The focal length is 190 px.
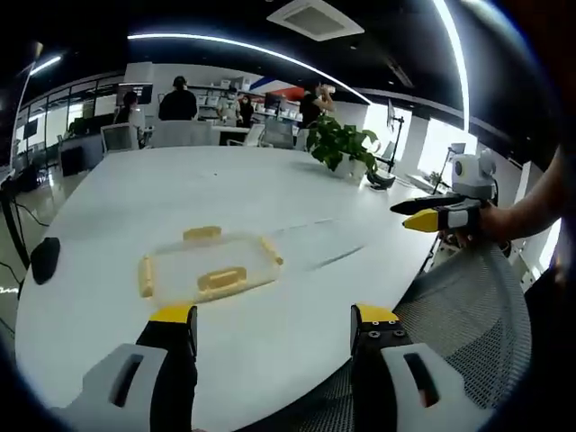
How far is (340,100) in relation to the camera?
18.915ft

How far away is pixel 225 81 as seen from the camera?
4495 millimetres

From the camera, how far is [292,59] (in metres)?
3.840

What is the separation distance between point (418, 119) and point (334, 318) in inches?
251.34

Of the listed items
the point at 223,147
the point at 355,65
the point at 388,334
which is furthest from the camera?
the point at 355,65

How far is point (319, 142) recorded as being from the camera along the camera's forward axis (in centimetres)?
83.9

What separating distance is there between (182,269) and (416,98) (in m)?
6.389

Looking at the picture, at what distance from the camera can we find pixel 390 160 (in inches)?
83.13

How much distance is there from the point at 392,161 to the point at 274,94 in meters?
3.780

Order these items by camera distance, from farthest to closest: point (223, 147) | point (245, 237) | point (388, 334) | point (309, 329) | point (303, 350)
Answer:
point (223, 147) → point (245, 237) → point (309, 329) → point (303, 350) → point (388, 334)

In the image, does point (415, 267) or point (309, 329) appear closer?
point (309, 329)

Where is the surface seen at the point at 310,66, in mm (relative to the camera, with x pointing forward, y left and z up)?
(4113, -773, 4308)

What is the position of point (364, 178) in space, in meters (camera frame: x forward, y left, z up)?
(1.024, -0.472, 0.228)

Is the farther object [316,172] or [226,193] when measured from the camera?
[316,172]

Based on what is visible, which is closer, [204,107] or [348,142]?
[348,142]

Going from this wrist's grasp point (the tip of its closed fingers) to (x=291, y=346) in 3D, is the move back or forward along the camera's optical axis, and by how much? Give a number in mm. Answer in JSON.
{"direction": "forward", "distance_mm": 39}

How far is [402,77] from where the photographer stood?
3.199 meters

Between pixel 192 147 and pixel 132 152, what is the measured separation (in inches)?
14.28

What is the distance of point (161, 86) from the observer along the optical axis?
10.818 feet

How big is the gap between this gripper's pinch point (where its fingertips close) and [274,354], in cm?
8.8

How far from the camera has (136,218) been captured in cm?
29.2

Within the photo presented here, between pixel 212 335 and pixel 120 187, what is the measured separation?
0.493 meters

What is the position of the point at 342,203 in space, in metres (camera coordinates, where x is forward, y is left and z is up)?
(0.564, -0.182, 0.043)

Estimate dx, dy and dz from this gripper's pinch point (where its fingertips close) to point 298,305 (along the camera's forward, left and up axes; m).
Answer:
(0.092, -0.021, -0.057)

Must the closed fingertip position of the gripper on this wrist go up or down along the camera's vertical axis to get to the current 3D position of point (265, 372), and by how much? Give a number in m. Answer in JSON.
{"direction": "down", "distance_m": 0.093}

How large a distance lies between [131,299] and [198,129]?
58.14 inches

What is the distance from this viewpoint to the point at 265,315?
195 millimetres
